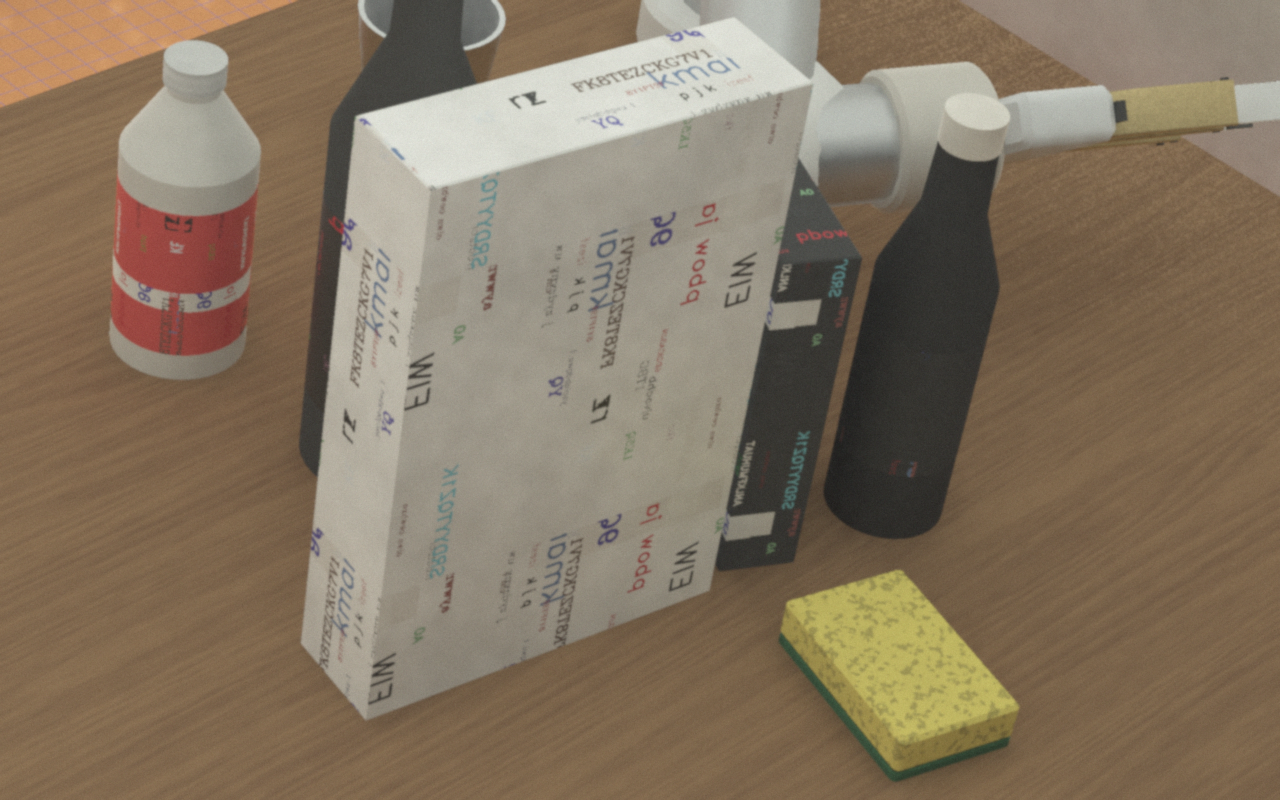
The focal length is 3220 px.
[request] How far off is the point at [816, 162] from whoever took this picture?
[reply] 1.62 metres
[request] Is it the case that the point at [1178, 90] lies farther from the camera than the box at [543, 355]? Return a boolean.
[reply] true
[request] Depth order question: does the bottle at [184, 223] come after the point at [560, 118] going away from the camera? Return a boolean.
[reply] true
[request] Which lies at the greater depth: the point at [1201, 156] or the point at [145, 443]?
[reply] the point at [1201, 156]
[request] What distance separates the sponge at [897, 675] from the camera?
[reply] 1.46 metres
